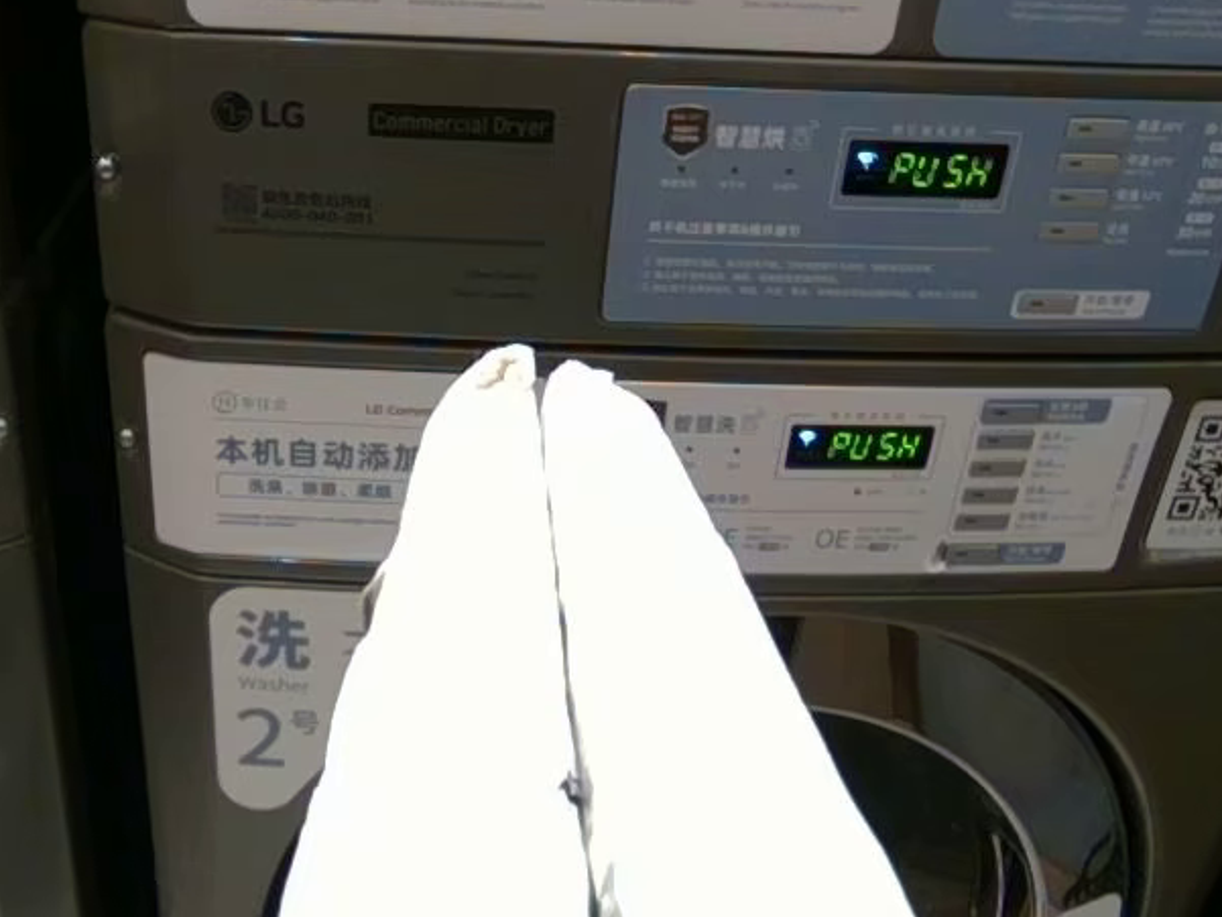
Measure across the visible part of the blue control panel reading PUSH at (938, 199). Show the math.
Physical size ≈ 10.3 cm
Edges: (935, 327), (941, 96)
Size in pixels = √((941 - 935)² + (327 - 96)²) = 231 px
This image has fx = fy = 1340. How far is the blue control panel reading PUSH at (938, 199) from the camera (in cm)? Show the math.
Depth = focal length · physical size / size in pixels = 1340 · 10.3 / 231 = 59.7 cm
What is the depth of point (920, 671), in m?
0.717
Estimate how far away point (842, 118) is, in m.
0.551
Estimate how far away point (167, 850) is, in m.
0.788
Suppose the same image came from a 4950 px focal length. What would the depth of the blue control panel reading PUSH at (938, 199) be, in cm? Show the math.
Depth = focal length · physical size / size in pixels = 4950 · 10.3 / 231 = 220.7 cm
